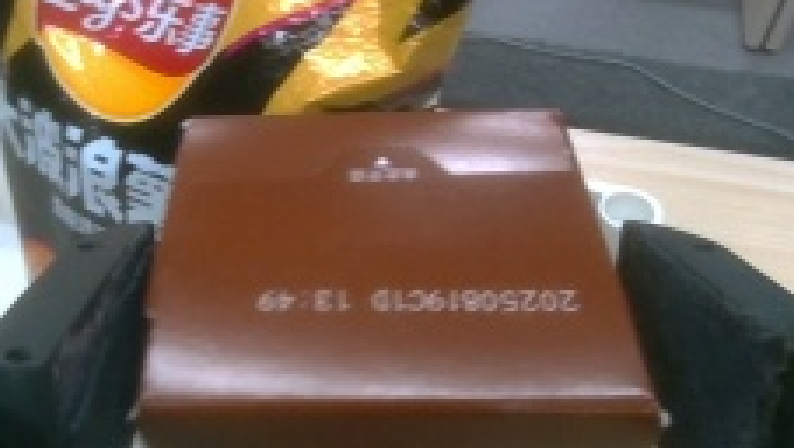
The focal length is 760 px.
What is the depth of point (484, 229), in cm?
8.5
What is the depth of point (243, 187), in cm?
9.2
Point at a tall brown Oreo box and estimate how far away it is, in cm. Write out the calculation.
Position in the image: (397, 411)
Edges: (145, 376), (645, 376)
Apparent span = 645 − 145 = 500 px
Actual span ≈ 4.8 cm
Depth = focal length × actual span ÷ apparent span = 760 × 4.8 ÷ 500 = 7.3 cm
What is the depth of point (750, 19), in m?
1.492
